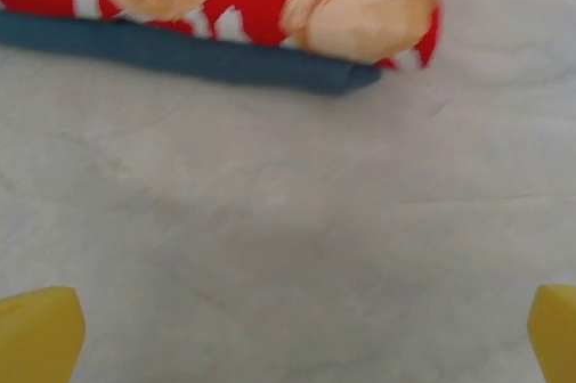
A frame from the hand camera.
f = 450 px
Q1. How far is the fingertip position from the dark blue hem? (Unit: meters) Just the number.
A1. 0.14

